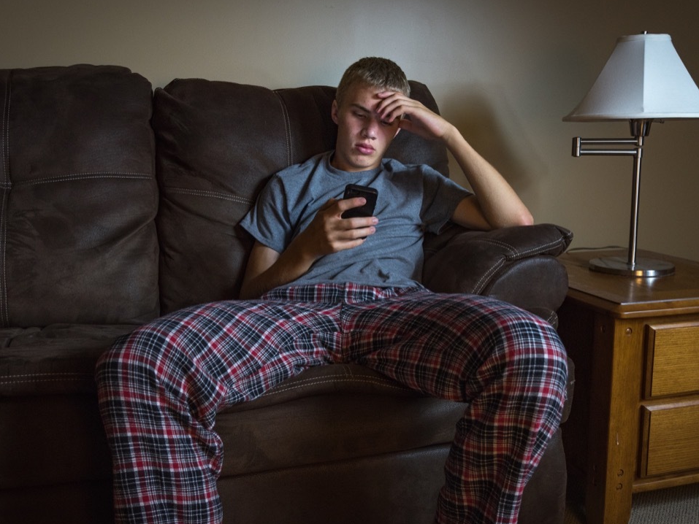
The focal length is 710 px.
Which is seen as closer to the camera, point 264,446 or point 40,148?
point 264,446

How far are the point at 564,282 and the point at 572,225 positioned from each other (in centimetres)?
97

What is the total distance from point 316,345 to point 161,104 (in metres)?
0.87

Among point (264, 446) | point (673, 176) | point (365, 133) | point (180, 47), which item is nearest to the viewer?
point (264, 446)

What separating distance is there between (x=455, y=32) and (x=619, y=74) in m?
0.63

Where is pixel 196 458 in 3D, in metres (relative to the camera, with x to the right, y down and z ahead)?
(-0.25, 0.32, 1.15)

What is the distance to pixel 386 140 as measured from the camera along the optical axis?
1.66m

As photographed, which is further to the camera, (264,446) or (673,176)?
(673,176)

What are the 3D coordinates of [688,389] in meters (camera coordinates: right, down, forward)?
(0.75, 0.28, 1.57)

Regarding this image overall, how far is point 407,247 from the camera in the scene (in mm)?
1641

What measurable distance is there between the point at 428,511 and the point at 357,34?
4.60 feet

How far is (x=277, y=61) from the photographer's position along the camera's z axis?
6.93 feet

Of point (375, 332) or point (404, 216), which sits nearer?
point (375, 332)

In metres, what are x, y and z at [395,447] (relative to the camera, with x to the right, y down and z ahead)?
(0.09, 0.35, 1.35)

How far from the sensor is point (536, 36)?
2.29m

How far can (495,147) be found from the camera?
2.32 m

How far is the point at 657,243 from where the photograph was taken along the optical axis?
8.30ft

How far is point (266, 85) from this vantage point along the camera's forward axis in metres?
2.13

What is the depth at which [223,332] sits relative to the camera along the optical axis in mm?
1241

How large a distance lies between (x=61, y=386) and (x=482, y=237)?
910mm

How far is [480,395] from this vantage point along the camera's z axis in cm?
115

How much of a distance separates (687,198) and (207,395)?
202cm

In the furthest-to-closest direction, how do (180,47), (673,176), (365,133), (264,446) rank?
1. (673,176)
2. (180,47)
3. (365,133)
4. (264,446)
